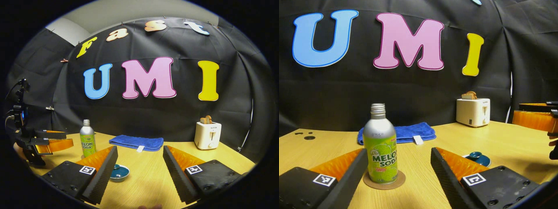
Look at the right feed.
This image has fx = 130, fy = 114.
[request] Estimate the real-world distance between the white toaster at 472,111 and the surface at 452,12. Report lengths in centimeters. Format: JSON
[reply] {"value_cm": 63.8}
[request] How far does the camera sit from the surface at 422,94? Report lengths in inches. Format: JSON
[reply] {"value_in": 23.5}
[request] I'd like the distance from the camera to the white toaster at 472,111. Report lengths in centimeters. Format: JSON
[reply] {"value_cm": 60.8}
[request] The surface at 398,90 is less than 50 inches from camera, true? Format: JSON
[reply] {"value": true}
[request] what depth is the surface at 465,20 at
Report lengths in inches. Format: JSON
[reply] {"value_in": 23.2}
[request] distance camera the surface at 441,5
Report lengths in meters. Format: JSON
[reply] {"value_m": 0.518}
